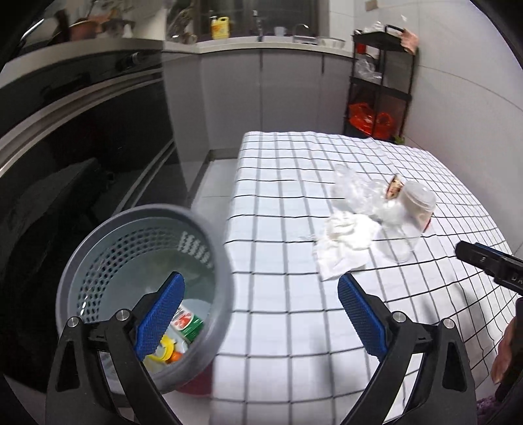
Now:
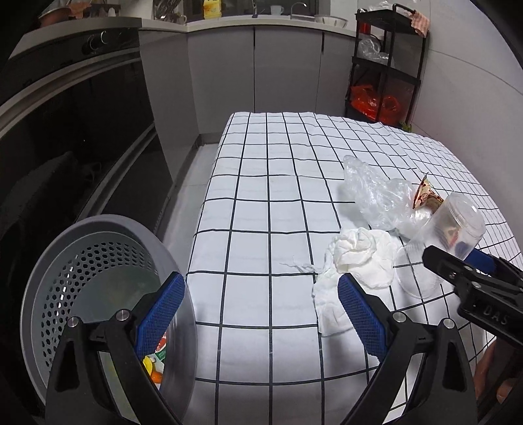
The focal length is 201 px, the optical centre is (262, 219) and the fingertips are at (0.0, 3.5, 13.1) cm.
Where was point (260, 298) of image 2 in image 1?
[278, 256]
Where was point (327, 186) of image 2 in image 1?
[324, 187]
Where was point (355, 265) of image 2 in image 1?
[342, 234]
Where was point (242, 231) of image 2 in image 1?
[263, 216]
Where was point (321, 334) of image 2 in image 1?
[320, 279]
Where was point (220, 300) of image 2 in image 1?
[249, 257]
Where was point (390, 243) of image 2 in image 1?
[370, 223]
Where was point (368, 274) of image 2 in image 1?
[352, 240]
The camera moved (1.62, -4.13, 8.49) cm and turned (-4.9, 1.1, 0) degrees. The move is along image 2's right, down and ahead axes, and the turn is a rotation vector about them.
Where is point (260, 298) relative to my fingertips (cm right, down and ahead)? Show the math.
Match in image 1: (278, 256)
Lens distortion: small
Corrected for the turn = (278, 256) rotated by (4.9, -1.1, 0) degrees = (274, 238)
Parallax in y = 238 − 298 = -60 px
Pixels from centre = 238 − 219 = 19 px
Depth = (focal length × move down − pixels from centre × move ahead) ÷ parallax = (201 × (-4.13) − 19 × 8.49) ÷ (-60) = (-830.13 − 161.31) ÷ (-60) = -991.44 ÷ (-60) = 16.5 cm
Right of the camera ≈ -0.1 cm
Down from the camera ≈ 6.9 cm
From the fingertips = (right, down, depth) − fingertips = (-0.1, 6.9, 16.5) − (0.0, 3.5, 13.1) = (-0.1, 3.4, 3.4) cm
Between the fingers? no
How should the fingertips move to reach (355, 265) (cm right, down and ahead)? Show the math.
Match in image 1: (342, 234)
Lens distortion: too large to triangulate
Depth ≈ 15.6 cm
Right of the camera ≈ 8.0 cm
Down from the camera ≈ 4.0 cm
From the fingertips = (right, down, depth) − fingertips = (8.0, 4.0, 15.6) − (0.0, 3.5, 13.1) = (8.0, 0.5, 2.5) cm
Between the fingers? no
